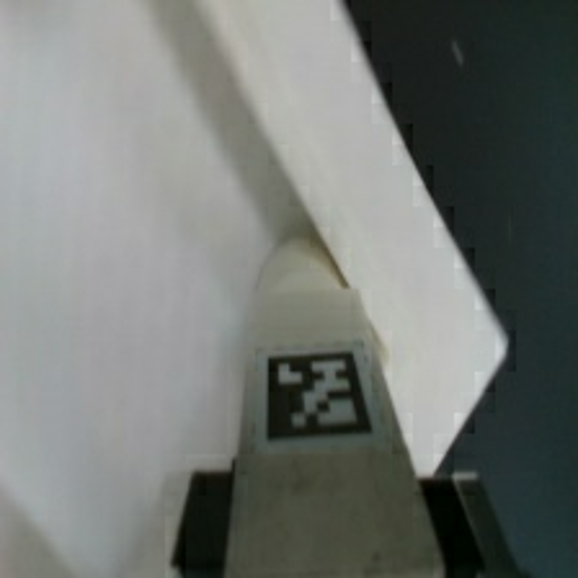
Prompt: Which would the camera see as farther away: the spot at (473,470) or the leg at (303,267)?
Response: the spot at (473,470)

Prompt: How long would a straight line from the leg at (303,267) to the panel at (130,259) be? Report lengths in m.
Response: 0.062 m

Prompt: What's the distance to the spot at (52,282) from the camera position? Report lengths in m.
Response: 0.142 m

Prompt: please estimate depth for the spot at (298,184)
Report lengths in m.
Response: 0.115 m

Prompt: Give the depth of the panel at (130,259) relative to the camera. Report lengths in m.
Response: 0.142 m

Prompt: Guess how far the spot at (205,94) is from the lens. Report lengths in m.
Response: 0.134 m

